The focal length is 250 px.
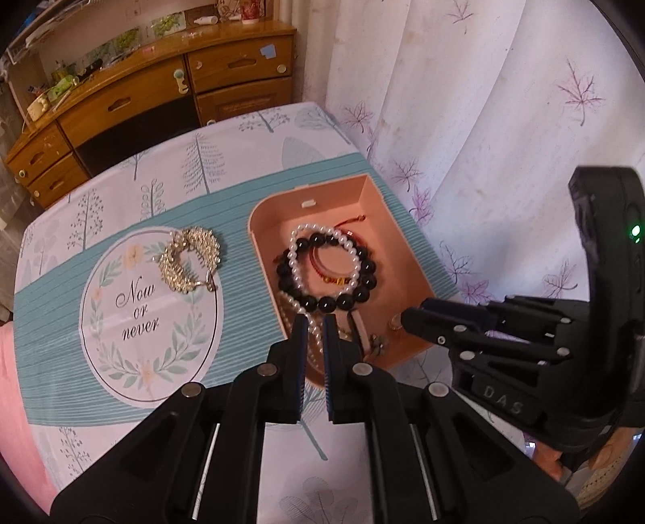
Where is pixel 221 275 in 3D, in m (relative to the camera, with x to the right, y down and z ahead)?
(-0.096, 0.021, 0.236)

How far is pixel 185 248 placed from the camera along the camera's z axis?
0.246 m

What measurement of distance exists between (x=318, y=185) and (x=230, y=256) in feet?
0.376

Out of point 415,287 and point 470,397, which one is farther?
point 415,287

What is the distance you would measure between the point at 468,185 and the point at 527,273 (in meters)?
0.173

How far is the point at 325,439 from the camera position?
0.569 feet

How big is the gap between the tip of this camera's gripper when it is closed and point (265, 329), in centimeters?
10.4

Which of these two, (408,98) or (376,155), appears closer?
(408,98)

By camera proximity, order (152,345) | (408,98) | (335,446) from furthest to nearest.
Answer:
(408,98) > (152,345) > (335,446)

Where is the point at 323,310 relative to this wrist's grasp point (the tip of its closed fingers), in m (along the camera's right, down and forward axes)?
(0.005, 0.012, 0.069)

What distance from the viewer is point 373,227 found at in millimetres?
270

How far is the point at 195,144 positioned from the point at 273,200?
0.698 feet

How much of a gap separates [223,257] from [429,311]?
201mm

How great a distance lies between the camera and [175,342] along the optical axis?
0.201m

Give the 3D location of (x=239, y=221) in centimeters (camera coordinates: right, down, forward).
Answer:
(-8.7, -3.6, 26.7)

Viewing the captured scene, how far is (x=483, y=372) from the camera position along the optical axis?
72mm

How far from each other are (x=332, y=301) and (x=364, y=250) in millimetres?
61

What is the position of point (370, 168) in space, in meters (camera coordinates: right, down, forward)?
(0.073, -0.117, 0.321)

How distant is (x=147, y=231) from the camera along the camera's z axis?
252 millimetres

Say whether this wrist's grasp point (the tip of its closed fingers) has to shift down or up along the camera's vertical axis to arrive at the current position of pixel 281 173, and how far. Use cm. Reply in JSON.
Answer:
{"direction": "up", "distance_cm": 13.8}

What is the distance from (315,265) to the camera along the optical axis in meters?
0.240

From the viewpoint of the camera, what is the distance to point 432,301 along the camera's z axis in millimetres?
162

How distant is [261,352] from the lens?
20.7cm

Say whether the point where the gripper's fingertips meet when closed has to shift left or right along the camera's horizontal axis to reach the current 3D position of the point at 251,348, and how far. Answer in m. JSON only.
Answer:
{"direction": "left", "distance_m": 0.059}

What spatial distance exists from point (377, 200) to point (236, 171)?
0.185 metres

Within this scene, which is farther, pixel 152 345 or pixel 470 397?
pixel 152 345

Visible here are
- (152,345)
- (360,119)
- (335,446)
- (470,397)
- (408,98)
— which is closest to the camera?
(470,397)
